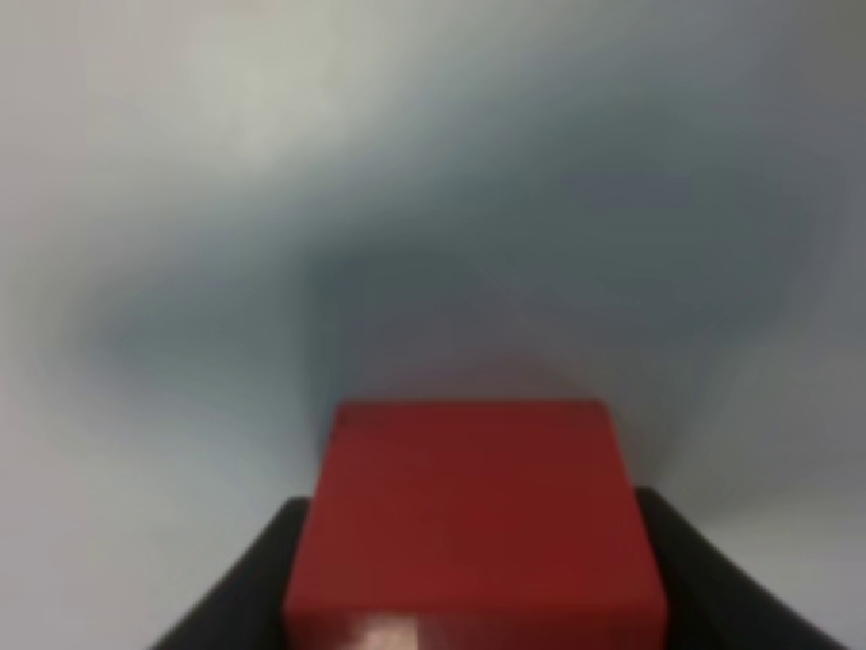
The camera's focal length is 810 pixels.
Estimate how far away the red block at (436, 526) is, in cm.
9.9
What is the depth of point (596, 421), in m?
0.116
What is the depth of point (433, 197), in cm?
10.5
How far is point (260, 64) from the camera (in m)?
0.098
